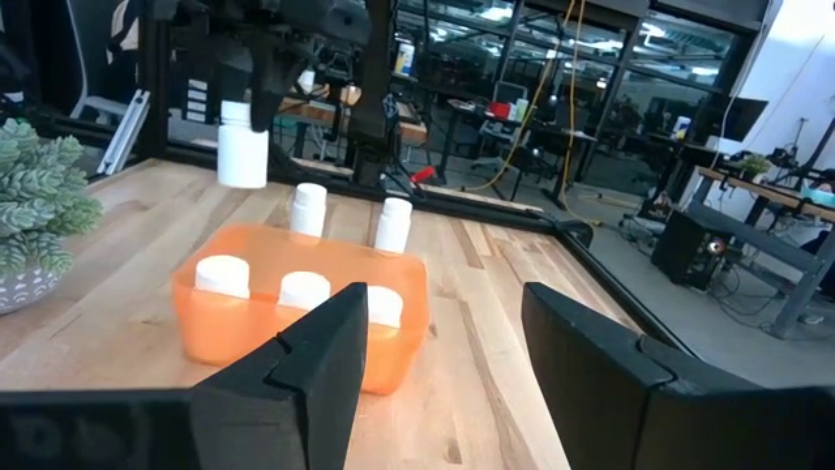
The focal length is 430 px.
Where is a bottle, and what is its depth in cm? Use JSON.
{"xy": [242, 144], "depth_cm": 36.7}
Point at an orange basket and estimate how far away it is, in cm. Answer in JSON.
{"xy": [227, 324], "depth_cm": 29.4}
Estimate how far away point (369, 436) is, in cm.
28.9
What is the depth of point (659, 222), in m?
3.531
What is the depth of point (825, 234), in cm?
267.0
